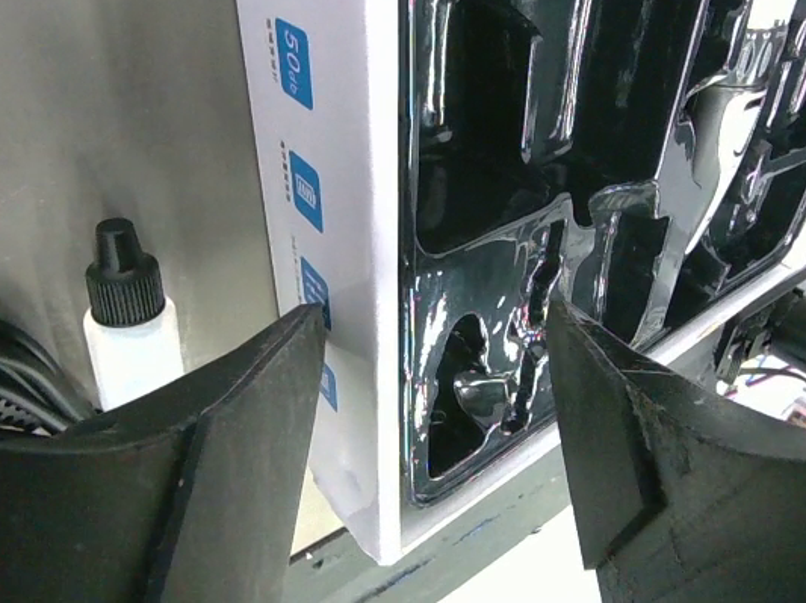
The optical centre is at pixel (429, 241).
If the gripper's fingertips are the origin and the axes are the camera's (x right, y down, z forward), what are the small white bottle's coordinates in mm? [-73, 2, -9]
